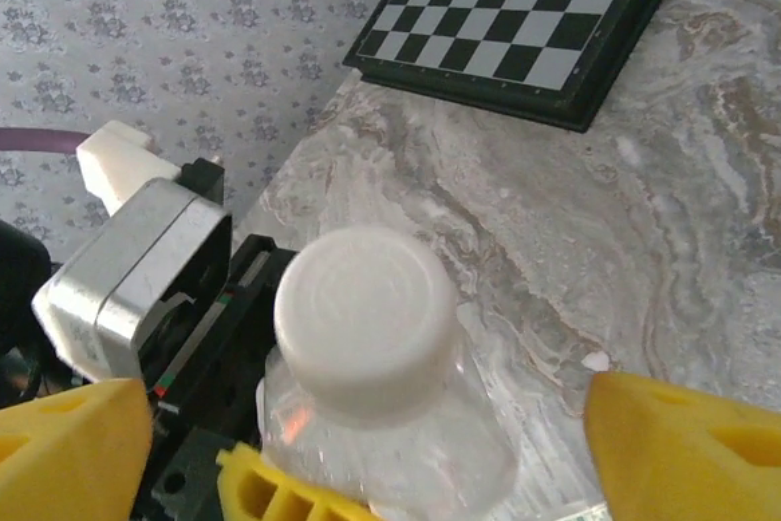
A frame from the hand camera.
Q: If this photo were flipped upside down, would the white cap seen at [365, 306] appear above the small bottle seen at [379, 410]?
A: no
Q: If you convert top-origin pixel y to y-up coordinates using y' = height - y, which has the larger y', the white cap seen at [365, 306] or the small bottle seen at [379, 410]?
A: the white cap
